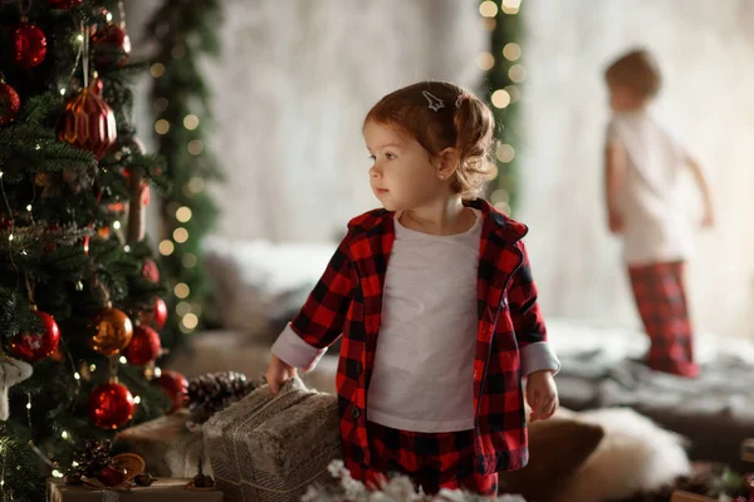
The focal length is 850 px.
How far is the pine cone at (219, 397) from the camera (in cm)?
213.9
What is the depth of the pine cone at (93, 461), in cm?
178.4
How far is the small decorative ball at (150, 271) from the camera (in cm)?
228.5
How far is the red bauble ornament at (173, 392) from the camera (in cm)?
243.4
